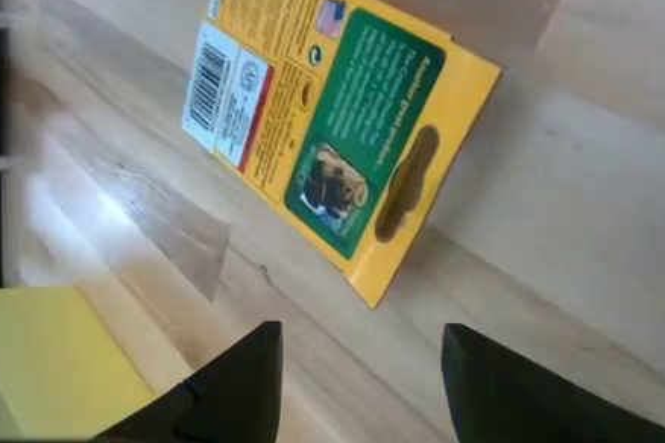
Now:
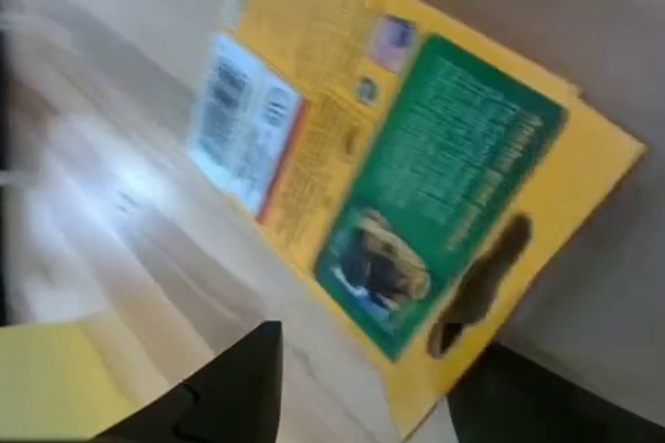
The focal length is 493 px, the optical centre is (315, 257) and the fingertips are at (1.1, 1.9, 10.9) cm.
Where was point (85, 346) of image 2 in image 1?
[82, 305]
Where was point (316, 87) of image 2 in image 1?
[279, 57]
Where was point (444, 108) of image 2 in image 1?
[367, 60]
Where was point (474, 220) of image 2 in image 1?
[393, 138]
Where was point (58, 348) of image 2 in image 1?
[57, 307]
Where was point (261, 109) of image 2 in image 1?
[239, 80]
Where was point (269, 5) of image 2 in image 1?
out of view
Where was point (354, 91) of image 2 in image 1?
[307, 57]
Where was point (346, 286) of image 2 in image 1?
[309, 207]
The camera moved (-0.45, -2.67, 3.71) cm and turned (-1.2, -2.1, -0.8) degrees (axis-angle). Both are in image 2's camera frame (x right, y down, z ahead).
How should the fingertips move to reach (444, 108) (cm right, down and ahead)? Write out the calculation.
Match in image 1: (367, 60)
Lens distortion: small
Without the rotation = (367, 60) rotated by (1.2, 2.1, 0.8) degrees = (389, 48)
Disparity in y = 48 - 108 = -60 px
Pixels from centre = 48 - 257 = -209 px
Depth = (focal length · move down - pixels from centre · move ahead) / disparity = (493 · (-2.67) - (-209) · 3.71) / (-60) = (-1316.31 - (-775.39)) / (-60) = -540.92 / (-60) = 9.0 cm
Right of the camera = (x - centre x) · depth / focal length = (444 - 315) · 9.0 / 493 = 2.4 cm
Down from the camera = (y - centre y) · depth / focal length = (108 - 257) · 9.0 / 493 = -2.7 cm
Offset = (right, down, depth) - fingertips = (2.4, -2.7, 9.0) - (1.1, 1.9, 10.9) = (1.3, -4.6, -1.9) cm
Between the fingers? no
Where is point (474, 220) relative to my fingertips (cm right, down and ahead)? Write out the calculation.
Match in image 1: (393, 138)
Lens distortion: small
Without the rotation = (393, 138) rotated by (1.2, 2.1, 0.8) degrees = (414, 127)
Disparity in y = 127 - 220 = -93 px
Pixels from centre = 127 - 257 = -130 px
Depth = (focal length · move down - pixels from centre · move ahead) / disparity = (493 · (-2.67) - (-130) · 3.71) / (-93) = (-1316.31 - (-482.3)) / (-93) = -834.01 / (-93) = 9.0 cm
Right of the camera = (x - centre x) · depth / focal length = (474 - 315) · 9.0 / 493 = 2.9 cm
Down from the camera = (y - centre y) · depth / focal length = (220 - 257) · 9.0 / 493 = -0.7 cm
Offset = (right, down, depth) - fingertips = (2.9, -0.7, 9.0) - (1.1, 1.9, 10.9) = (1.8, -2.6, -1.9) cm
Between the fingers? no
